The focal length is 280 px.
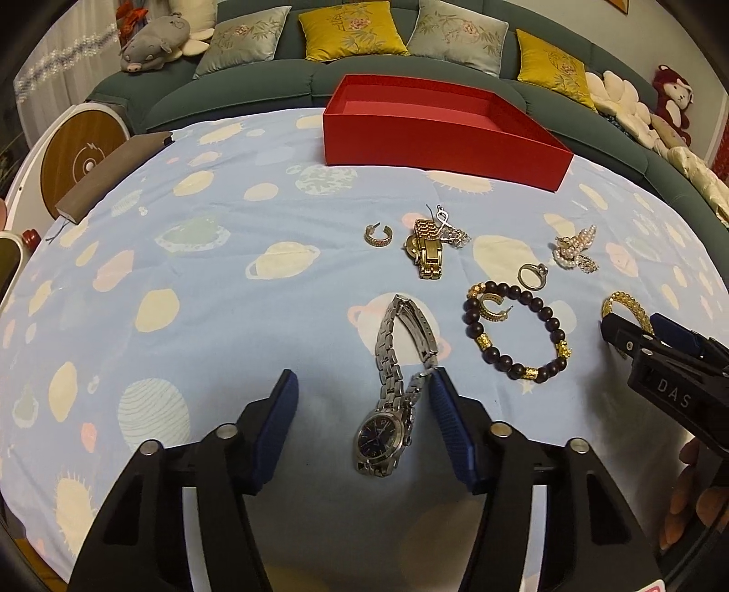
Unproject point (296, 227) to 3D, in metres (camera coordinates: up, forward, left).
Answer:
(0.052, 0.179, 0.046)

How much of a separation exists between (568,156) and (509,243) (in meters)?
0.137

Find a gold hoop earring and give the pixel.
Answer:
[489,313]

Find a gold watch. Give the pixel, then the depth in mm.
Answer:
[428, 251], 157 mm

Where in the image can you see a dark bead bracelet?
(515, 371)

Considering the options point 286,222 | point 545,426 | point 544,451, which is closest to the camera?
point 544,451

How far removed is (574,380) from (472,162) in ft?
0.642

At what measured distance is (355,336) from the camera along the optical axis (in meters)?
0.135

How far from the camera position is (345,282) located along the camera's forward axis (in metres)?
0.154

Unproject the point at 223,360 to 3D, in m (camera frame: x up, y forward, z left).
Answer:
(-0.027, 0.124, 0.070)

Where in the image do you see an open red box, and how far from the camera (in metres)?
(437,141), 0.203 metres

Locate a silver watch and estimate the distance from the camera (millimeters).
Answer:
(381, 434), 104 millimeters

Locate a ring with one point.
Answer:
[541, 269]

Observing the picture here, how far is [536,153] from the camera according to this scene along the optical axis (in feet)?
0.644

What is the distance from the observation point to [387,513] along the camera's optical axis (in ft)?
0.294

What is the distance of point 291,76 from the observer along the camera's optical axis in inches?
25.60

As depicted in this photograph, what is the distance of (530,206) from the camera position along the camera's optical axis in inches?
8.20

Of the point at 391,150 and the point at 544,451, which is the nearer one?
the point at 544,451

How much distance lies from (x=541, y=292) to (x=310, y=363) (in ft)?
0.475

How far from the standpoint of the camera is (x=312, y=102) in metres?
0.709

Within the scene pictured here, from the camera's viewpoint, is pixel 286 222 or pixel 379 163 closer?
pixel 286 222

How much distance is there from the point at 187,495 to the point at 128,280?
154mm

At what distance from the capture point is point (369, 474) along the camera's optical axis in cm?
9.9
